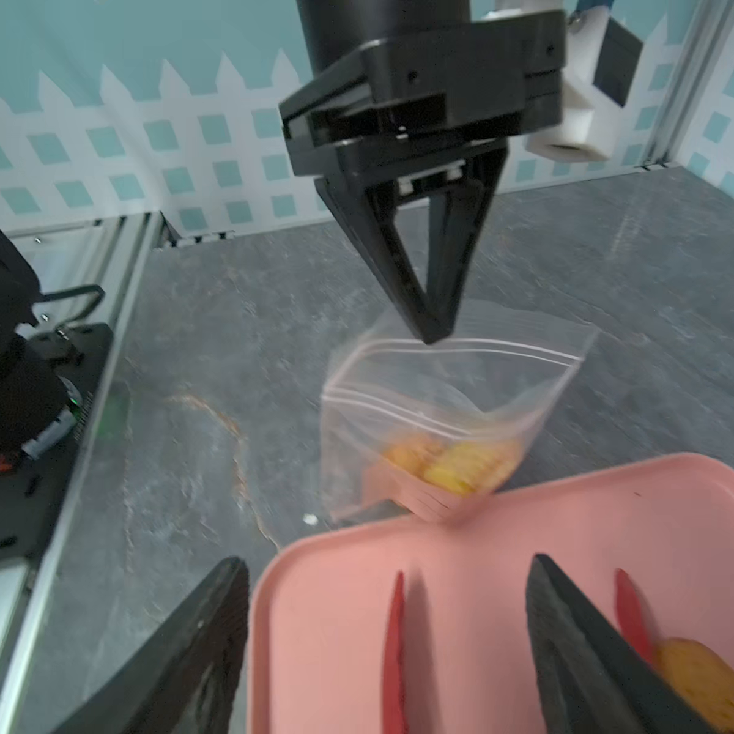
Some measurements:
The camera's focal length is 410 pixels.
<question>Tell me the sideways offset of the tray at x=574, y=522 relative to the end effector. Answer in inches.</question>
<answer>Best guess: 4 inches to the right.</answer>
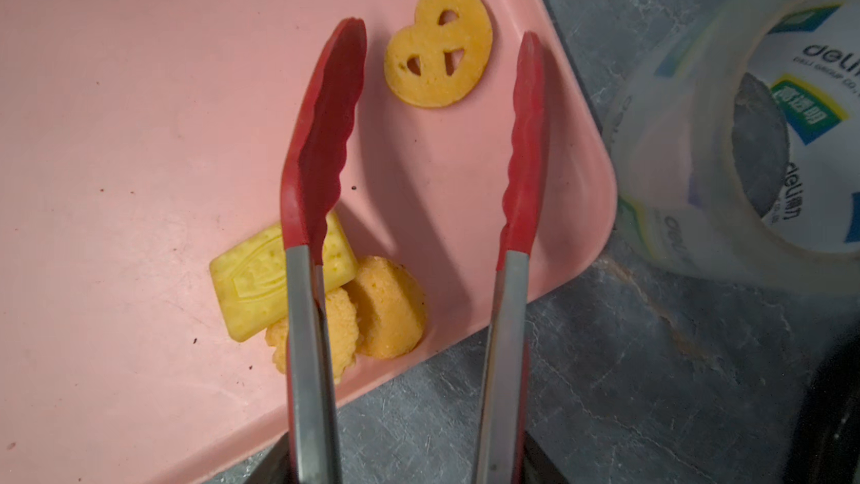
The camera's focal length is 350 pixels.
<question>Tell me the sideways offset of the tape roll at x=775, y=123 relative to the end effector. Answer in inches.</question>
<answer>Best guess: 7 inches to the right.</answer>
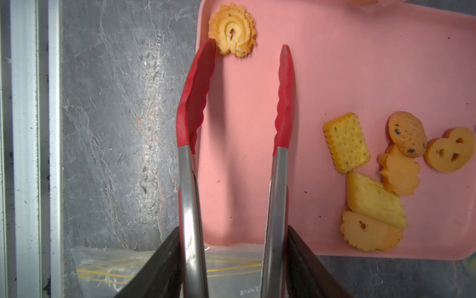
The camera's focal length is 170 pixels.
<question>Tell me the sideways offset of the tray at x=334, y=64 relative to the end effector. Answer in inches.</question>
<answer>Best guess: 4 inches to the right.</answer>
